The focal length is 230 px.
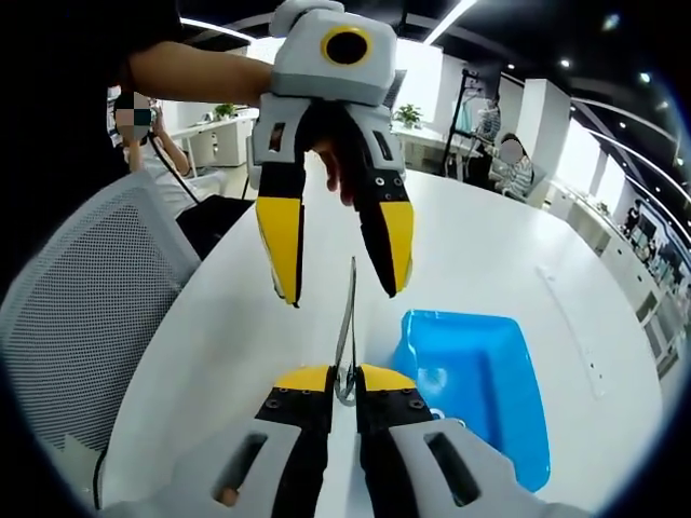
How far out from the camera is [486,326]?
0.179m

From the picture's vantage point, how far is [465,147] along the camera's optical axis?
5.583ft

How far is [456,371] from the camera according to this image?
0.184 m

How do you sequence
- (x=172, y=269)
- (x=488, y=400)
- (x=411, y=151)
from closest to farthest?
(x=488, y=400), (x=172, y=269), (x=411, y=151)

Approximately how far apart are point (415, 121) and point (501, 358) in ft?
10.429

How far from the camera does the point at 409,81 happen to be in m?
2.851

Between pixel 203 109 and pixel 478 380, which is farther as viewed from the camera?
pixel 203 109

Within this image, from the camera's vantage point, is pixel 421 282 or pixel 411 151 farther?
pixel 411 151

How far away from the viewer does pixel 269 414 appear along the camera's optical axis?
0.203 ft

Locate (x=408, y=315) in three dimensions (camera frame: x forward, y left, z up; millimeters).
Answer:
(171, -48, -41)

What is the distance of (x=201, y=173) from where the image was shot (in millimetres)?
2678

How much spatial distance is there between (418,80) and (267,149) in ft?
14.040

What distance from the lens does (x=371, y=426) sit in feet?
0.198

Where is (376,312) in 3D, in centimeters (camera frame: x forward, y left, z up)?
(23.8, -3.1, -5.2)

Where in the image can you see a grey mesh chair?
[98,325]

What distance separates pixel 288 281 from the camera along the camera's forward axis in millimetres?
98

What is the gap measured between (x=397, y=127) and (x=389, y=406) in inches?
110.03

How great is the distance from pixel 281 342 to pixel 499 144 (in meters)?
2.374
